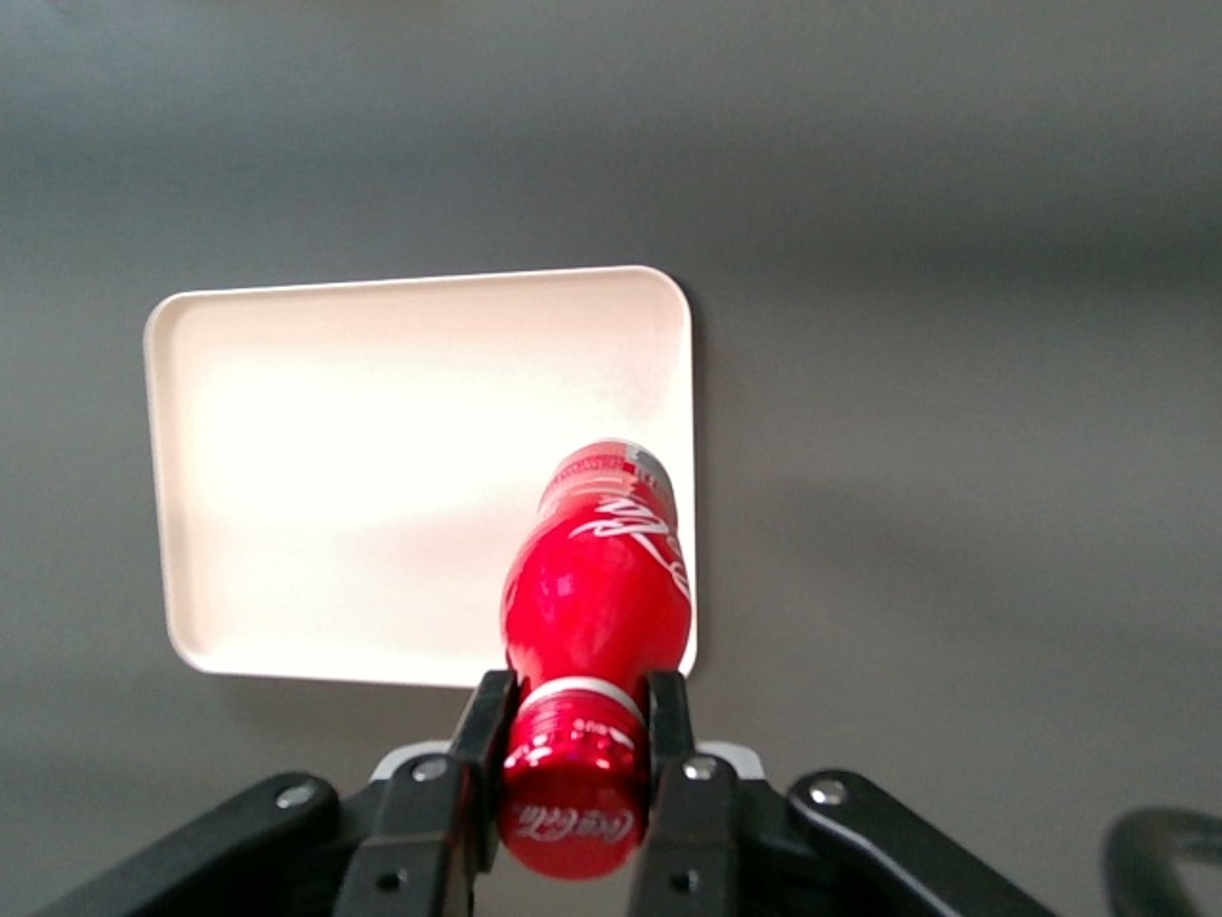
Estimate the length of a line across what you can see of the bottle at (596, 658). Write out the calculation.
Actual size ≈ 3.7 cm
Edge pixels: (507, 657), (681, 660)
Apparent size = sqrt((681 - 507)^2 + (660 - 657)^2) = 174 px
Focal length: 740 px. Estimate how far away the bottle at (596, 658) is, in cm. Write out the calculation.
Distance = focal length * actual size / apparent size = 740 * 3.7 / 174 = 15.7 cm
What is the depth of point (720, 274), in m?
0.435
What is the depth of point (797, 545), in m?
0.441
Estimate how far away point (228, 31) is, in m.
0.473
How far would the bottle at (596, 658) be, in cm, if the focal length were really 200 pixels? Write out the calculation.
Distance = focal length * actual size / apparent size = 200 * 3.7 / 174 = 4.3 cm
